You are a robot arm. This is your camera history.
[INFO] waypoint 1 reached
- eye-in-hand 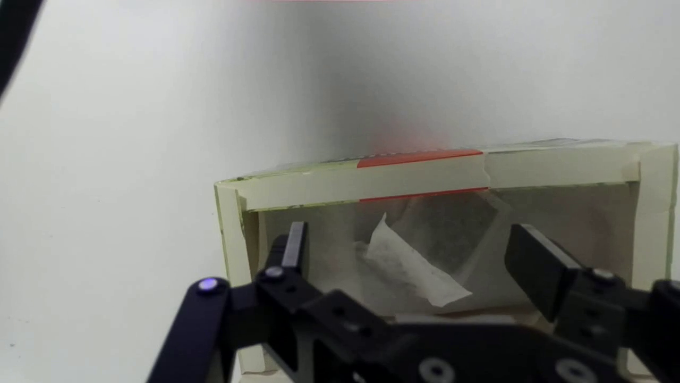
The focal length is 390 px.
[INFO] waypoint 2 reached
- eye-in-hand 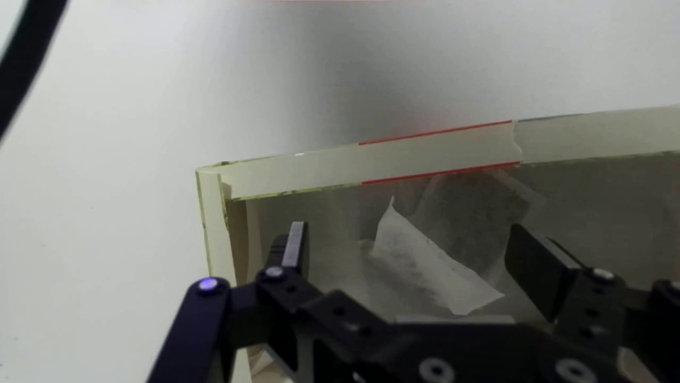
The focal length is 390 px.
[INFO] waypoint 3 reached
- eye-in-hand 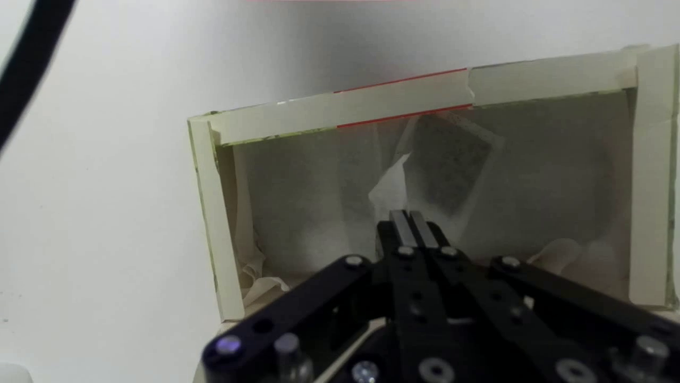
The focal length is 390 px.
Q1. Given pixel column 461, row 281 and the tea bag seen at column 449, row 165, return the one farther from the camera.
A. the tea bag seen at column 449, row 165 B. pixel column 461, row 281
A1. A.

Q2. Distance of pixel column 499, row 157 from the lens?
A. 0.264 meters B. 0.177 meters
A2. A.

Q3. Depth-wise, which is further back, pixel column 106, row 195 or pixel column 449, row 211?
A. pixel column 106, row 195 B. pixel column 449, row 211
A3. A.

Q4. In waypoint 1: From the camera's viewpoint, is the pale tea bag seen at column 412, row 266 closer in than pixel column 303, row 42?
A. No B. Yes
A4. B.

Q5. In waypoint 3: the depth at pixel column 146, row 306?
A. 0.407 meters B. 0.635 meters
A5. A.

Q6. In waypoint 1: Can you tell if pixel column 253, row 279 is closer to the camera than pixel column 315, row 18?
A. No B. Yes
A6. B.

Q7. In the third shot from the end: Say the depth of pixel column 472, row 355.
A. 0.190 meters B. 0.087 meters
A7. B.

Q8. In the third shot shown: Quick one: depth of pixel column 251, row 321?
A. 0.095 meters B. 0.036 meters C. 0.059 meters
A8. A.

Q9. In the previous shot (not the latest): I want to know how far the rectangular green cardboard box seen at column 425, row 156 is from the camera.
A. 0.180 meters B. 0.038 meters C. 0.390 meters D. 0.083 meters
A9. A.

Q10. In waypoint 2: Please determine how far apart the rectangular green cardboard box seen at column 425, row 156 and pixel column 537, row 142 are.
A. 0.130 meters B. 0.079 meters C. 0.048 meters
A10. C.

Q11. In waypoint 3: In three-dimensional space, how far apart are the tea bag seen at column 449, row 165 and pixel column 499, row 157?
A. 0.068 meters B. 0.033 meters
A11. B.

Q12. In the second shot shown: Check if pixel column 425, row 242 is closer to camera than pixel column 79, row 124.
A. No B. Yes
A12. B.

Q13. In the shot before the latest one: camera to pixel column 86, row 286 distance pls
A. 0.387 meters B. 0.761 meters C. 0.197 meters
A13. A.

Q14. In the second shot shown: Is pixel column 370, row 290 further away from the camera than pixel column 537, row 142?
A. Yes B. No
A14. A.

